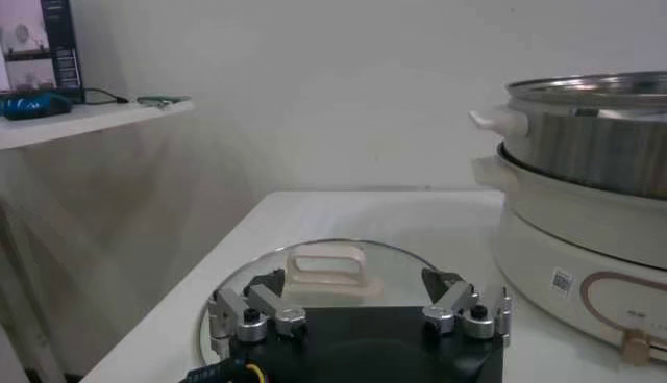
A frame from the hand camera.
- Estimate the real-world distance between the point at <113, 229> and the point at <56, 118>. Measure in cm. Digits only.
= 56.2
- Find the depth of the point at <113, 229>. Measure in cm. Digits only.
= 92.4
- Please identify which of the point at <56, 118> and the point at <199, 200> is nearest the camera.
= point at <56, 118>
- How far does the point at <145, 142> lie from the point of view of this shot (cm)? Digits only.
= 81.2
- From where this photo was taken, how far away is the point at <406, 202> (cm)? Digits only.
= 65.5
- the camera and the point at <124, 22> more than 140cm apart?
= Nope.
